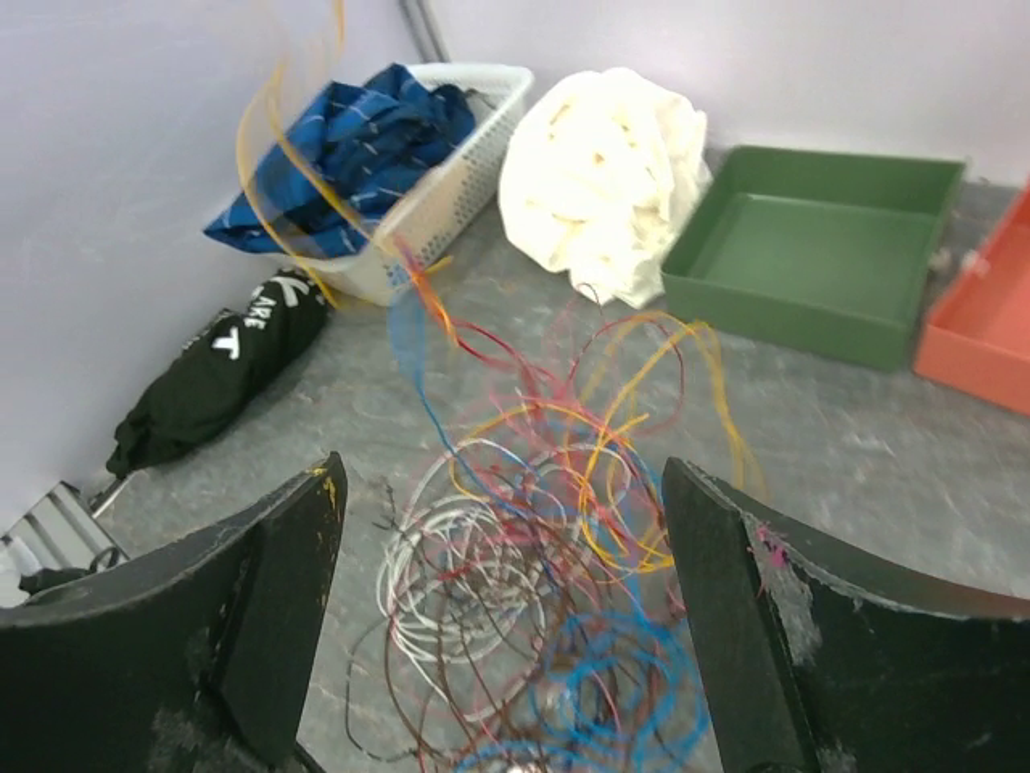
If the camera pans right, will the orange tray near x=974, y=347 drift toward the middle of the frame?
yes
Should the camera swing left or right to carry the orange tray near x=974, y=347 away from the centre of the view?
left
